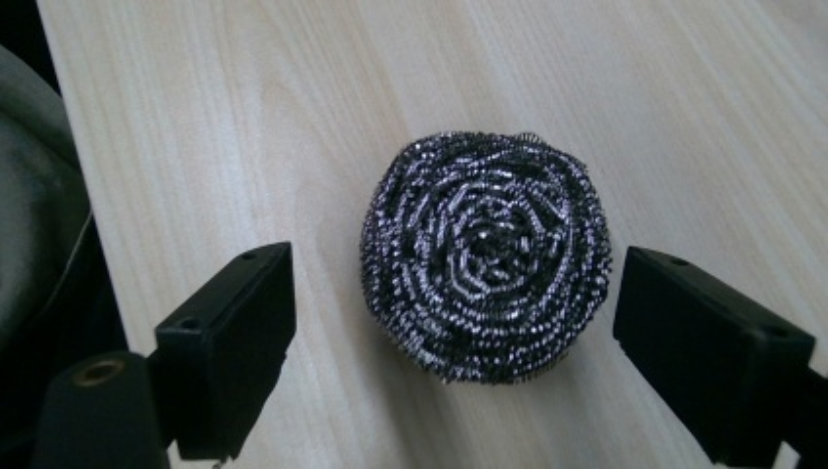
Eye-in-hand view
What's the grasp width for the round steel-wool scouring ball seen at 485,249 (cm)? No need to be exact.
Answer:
The round steel-wool scouring ball seen at 485,249 is approximately 5 centimetres in width.
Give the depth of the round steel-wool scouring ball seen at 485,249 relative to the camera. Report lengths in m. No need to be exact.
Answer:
The distance between the lens and the round steel-wool scouring ball seen at 485,249 is 0.09 metres.
